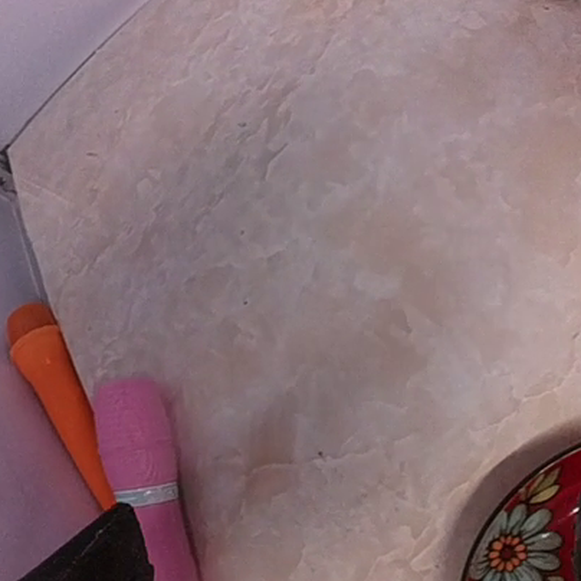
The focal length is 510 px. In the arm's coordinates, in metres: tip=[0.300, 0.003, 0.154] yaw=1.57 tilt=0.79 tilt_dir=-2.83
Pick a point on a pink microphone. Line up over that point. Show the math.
Pink microphone: at (133, 426)
Going straight down, the gripper lands at: (453, 471)
Gap right in the picture ≈ -0.160 m
Gap up in the picture ≈ 0.021 m
Picture right, in the arm's axes = (cos(yaw), sin(yaw)) = (cos(1.57), sin(1.57)) = (0.001, 1.000)
Picture up, in the arm's axes = (-sin(yaw), cos(yaw)) = (-1.000, 0.001)
Move = gap right · picture right + gap up · picture up = -0.160 · (0.001, 1.000) + 0.021 · (-1.000, 0.001) = (-0.021, -0.160) m
New position = tip + move = (0.300, 0.003) + (-0.021, -0.160) = (0.279, -0.157) m
Length of the move = √((-0.021)² + (-0.160)²) = 0.161 m
Lined up to begin with (within 0.02 m)? 0.161 ≥ 0.02, so no
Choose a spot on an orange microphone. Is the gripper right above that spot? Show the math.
Orange microphone: at (40, 354)
Going straight down, the gripper lands at: (453, 471)
Gap right in the picture ≈ -0.275 m
Gap up in the picture ≈ 0.067 m
Picture right, in the arm's axes = (cos(yaw), sin(yaw)) = (cos(1.57), sin(1.57)) = (0.001, 1.000)
Picture up, in the arm's axes = (-sin(yaw), cos(yaw)) = (-1.000, 0.001)
Move = gap right · picture right + gap up · picture up = -0.275 · (0.001, 1.000) + 0.067 · (-1.000, 0.001) = (-0.067, -0.275) m
New position = tip + move = (0.300, 0.003) + (-0.067, -0.275) = (0.233, -0.272) m
Length of the move = √((-0.067)² + (-0.275)²) = 0.283 m
Lined up (within 0.02 m)? 0.283 ≥ 0.02, so no
